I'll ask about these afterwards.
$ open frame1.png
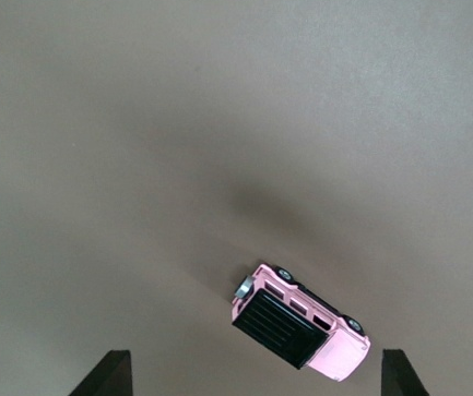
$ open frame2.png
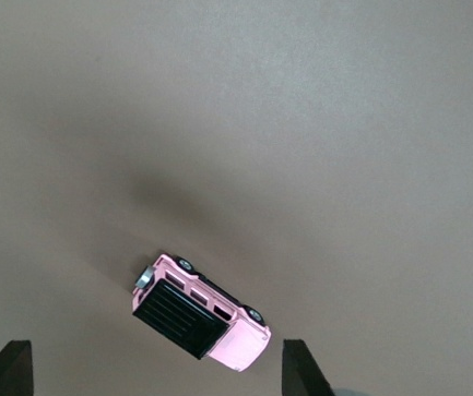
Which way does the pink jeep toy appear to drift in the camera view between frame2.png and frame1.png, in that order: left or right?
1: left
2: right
2: right
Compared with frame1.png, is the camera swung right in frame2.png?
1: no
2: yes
2: yes
